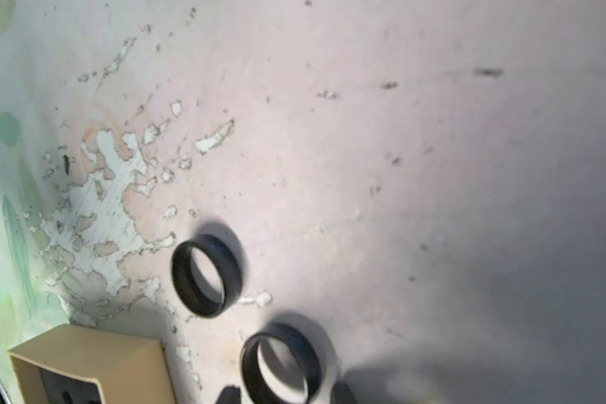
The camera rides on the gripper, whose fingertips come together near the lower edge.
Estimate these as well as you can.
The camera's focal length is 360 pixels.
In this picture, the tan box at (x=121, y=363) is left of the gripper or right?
left
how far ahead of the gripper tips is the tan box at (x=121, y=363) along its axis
24 mm
